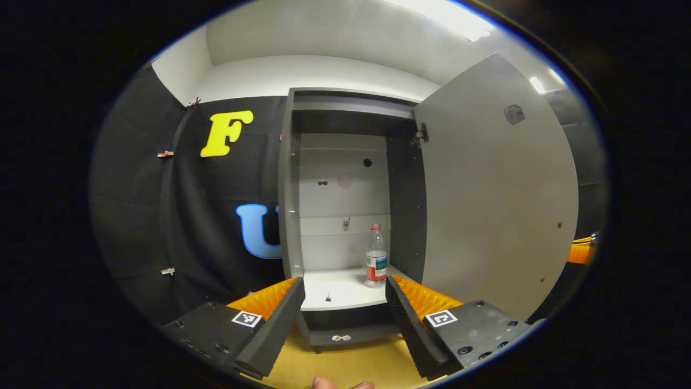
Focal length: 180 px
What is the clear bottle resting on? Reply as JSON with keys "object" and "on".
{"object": "bottle", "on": "white cabinet shelf"}

What's the depth of the bottle located at column 376, row 256 in this frame? Give it in centimetres.
~45.5 cm

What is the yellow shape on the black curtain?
It is a large letter F.

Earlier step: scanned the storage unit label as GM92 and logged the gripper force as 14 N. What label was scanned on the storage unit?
GM92

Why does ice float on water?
Ice floats because it is less dense than liquid water.

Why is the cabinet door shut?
It isn't shut; it's open.

Find the depth of the spot located at column 334, row 289. Give it in centimetres.
~44.9 cm

